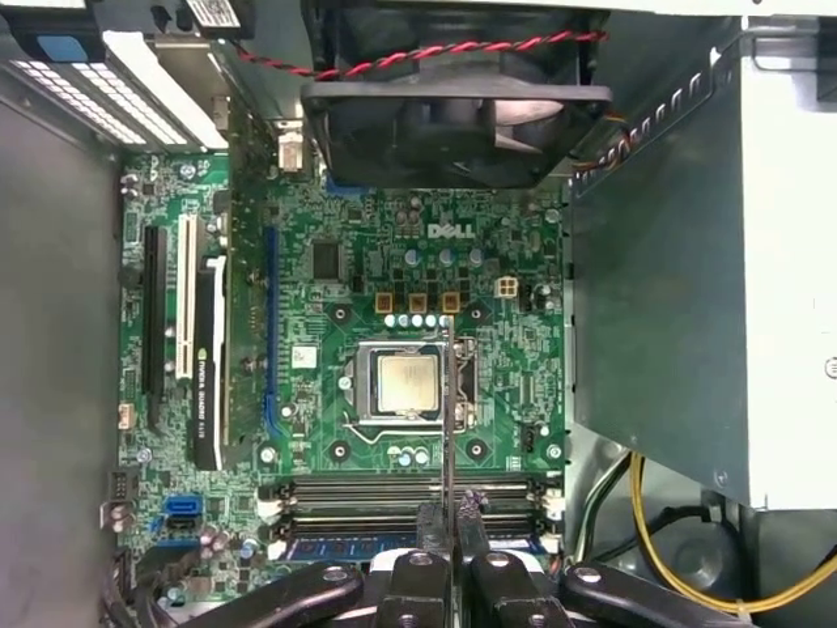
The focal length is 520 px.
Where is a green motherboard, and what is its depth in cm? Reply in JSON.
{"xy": [349, 284], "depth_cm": 28.6}
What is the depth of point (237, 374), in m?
0.223
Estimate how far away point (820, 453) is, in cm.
15.0
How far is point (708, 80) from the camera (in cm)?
16.8
